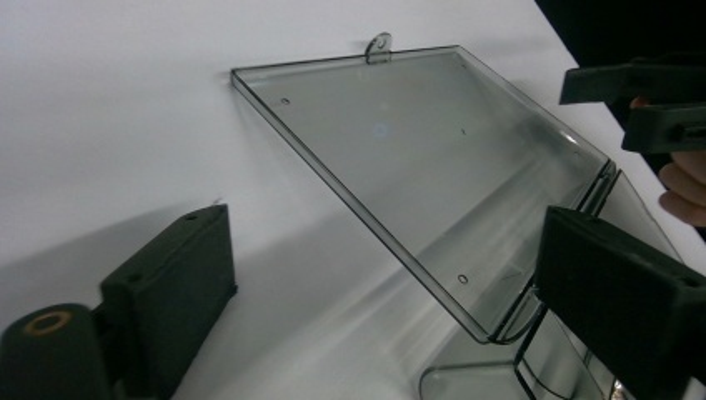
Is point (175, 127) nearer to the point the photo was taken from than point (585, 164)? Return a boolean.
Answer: true
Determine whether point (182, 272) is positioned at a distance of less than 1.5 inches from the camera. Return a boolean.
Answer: false
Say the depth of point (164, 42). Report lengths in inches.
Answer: about 5.0 inches
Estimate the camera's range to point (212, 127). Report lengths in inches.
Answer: about 4.9 inches
